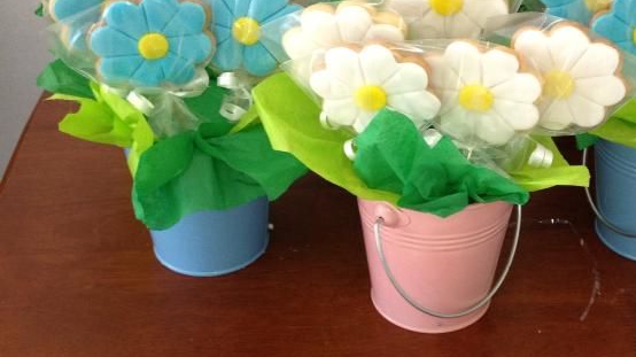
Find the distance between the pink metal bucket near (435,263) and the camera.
80.3 cm or so.
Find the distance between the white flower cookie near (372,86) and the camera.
73.2 cm or so.
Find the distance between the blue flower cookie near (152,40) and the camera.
76.1 cm or so.
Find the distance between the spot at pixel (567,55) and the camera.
75.0 cm or so.
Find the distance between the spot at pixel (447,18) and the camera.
78.0 cm or so.
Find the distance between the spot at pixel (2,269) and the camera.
87.7 cm or so.
